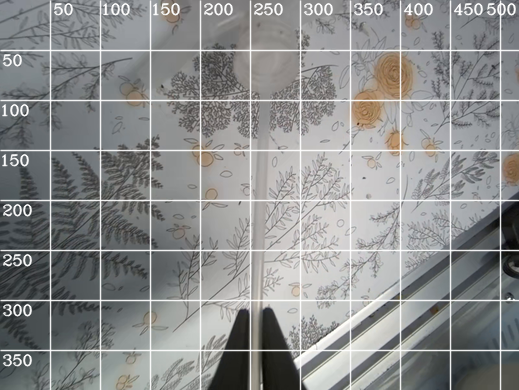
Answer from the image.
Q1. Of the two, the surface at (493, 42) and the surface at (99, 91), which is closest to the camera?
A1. surface at (99, 91)

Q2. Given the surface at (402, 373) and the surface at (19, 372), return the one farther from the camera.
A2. surface at (402, 373)

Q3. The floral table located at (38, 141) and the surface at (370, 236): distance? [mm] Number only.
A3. 246

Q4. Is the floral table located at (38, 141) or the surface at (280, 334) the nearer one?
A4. surface at (280, 334)

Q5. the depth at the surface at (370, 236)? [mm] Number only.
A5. 188

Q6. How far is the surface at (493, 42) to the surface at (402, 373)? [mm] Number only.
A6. 307

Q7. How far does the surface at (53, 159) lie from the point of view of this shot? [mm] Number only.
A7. 133

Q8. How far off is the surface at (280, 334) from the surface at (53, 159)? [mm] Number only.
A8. 163

